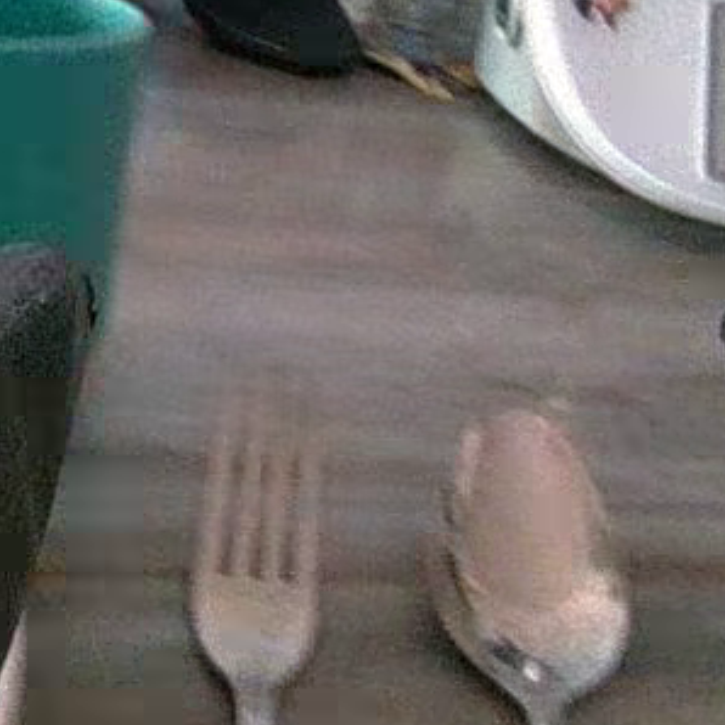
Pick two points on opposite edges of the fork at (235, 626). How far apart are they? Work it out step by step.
Real size ≈ 2.4 cm
Endpoints: (190, 626), (317, 626)
Apparent size = 317 - 190 = 127 px
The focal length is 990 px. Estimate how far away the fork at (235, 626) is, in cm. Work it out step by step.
Depth = focal length · real size / apparent size = 990 · 2.4 / 127 = 18.7 cm
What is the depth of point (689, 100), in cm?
41.9
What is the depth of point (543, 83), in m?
0.425
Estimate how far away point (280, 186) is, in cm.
40.4
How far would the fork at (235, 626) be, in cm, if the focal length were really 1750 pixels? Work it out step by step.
Depth = focal length · real size / apparent size = 1750 · 2.4 / 127 = 33.1 cm
